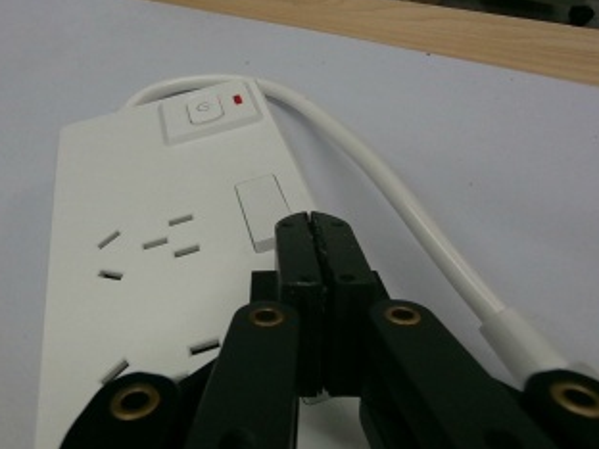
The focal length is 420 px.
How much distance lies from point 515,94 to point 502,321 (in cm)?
13.3

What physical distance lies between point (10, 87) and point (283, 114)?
16.9 centimetres

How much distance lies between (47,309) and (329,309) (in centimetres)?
8.3

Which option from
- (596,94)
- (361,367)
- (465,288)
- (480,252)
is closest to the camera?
(361,367)

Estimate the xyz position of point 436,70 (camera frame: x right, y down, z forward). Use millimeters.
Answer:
(68, -77, 211)

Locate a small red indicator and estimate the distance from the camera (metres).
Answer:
[239, 100], 0.163 metres

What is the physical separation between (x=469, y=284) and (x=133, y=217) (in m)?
0.101

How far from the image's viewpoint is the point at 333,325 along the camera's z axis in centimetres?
7.9

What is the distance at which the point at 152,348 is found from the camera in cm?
10.3

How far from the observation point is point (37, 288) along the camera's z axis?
0.478 feet

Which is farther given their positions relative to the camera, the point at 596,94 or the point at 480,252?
the point at 596,94

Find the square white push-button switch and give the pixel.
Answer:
[200, 112]

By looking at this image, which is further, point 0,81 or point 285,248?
point 0,81

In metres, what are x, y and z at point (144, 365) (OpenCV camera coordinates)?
(-0.038, 0.035, 0.101)

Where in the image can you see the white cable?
(404, 213)

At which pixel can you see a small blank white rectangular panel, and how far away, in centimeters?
[262,212], 12.7 centimeters

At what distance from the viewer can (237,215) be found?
5.05 inches

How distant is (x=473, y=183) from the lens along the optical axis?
0.163m

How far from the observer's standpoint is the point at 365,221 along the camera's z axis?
0.509ft

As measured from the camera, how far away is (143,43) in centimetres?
25.2

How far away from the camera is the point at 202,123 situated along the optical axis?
155mm
